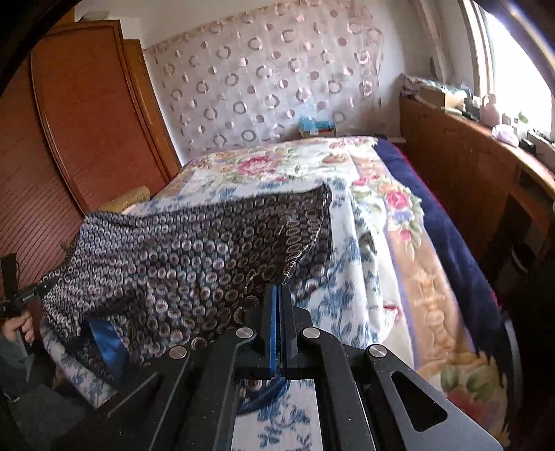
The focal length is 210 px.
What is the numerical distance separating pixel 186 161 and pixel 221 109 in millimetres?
763

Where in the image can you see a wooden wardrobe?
(87, 115)

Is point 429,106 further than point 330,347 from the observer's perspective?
Yes

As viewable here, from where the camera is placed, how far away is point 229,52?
1420 mm

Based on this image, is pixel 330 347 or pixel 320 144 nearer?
pixel 330 347

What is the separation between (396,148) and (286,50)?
4.238 feet

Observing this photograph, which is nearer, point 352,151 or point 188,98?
point 352,151

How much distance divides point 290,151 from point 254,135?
864 millimetres

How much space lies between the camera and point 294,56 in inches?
56.18

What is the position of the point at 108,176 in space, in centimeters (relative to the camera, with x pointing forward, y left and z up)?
(85.5, 87.8, 32.4)

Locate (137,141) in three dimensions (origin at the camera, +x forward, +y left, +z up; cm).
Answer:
(104.8, 85.7, 59.8)

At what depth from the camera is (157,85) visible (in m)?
1.612

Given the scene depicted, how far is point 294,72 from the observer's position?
1.544m

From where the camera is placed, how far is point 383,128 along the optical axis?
178.0cm

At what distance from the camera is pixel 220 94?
172.5 centimetres

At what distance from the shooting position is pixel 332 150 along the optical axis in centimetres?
125.5

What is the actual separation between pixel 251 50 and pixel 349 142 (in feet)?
4.125

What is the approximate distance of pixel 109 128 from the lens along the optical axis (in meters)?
0.810

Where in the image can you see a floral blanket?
(382,215)
